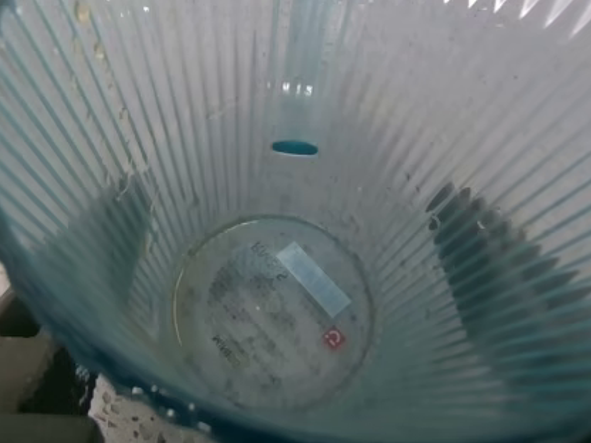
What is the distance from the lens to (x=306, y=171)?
15.0 cm

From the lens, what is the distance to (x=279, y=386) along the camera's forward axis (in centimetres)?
13.5

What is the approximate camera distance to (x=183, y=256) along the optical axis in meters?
0.143

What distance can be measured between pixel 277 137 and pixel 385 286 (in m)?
0.057

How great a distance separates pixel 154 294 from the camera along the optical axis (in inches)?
5.08

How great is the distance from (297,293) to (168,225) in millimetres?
46

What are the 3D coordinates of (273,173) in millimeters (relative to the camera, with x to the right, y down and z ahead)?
(-7, -15, 150)

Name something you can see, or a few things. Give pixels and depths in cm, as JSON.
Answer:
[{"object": "cup", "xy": [307, 173], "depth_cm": 15.1}]

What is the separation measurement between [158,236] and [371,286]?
6.8 cm

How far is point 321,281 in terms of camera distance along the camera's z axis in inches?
5.86

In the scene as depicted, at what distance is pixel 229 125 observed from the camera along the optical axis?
0.448 feet

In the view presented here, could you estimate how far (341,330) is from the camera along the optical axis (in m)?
0.143

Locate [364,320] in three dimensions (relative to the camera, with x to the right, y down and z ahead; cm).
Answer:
(2.1, 3.0, 14.5)

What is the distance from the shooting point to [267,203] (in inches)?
6.03

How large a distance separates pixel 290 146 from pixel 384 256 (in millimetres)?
45
